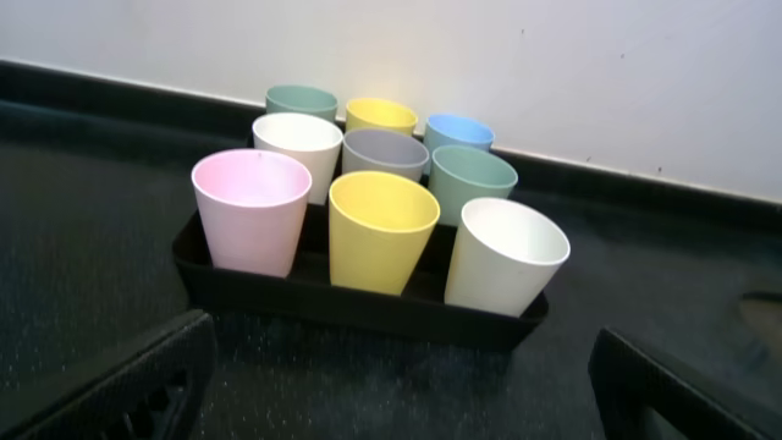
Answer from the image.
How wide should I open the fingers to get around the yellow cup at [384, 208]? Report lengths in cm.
Something like 6.6 cm.
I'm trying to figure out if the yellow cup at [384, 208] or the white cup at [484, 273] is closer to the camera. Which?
That would be the white cup.
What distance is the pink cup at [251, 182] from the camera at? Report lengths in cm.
The pink cup at [251, 182] sits about 29.6 cm away.
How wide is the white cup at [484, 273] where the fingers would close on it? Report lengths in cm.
I'd put it at 6.6 cm.
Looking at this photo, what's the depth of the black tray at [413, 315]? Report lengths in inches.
About 11.0 in.
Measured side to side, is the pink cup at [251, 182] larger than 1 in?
yes
